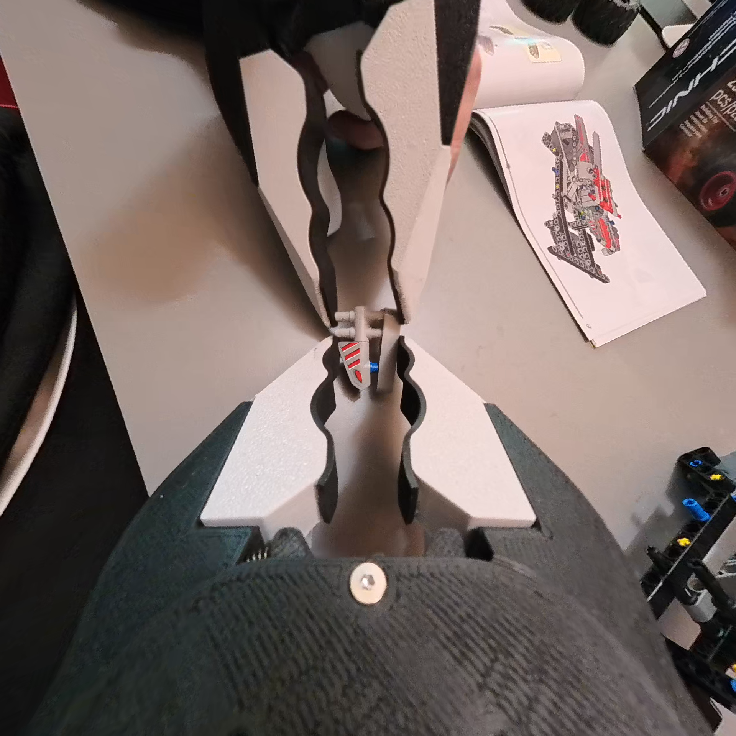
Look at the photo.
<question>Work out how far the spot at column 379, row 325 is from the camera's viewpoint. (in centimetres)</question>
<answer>15cm</answer>
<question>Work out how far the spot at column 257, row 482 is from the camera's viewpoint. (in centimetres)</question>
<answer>7cm</answer>
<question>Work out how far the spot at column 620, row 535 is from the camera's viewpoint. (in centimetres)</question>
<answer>16cm</answer>
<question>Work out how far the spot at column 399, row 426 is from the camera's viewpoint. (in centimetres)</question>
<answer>15cm</answer>
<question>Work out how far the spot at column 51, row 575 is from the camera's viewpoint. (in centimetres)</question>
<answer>15cm</answer>
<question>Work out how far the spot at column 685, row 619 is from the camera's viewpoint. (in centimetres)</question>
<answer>15cm</answer>
